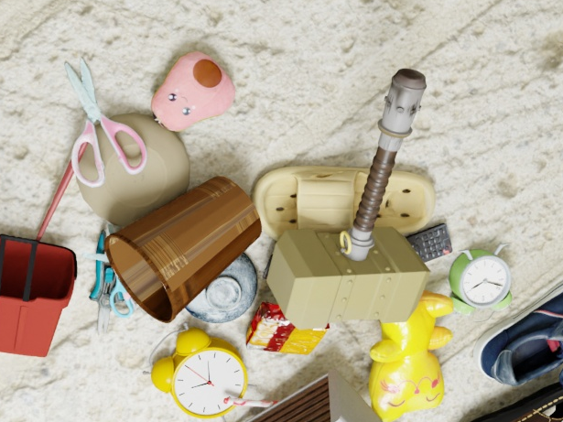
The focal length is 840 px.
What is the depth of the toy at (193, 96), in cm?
107.5
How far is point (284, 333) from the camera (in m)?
1.131
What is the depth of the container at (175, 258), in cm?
107.2
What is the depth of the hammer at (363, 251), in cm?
102.1
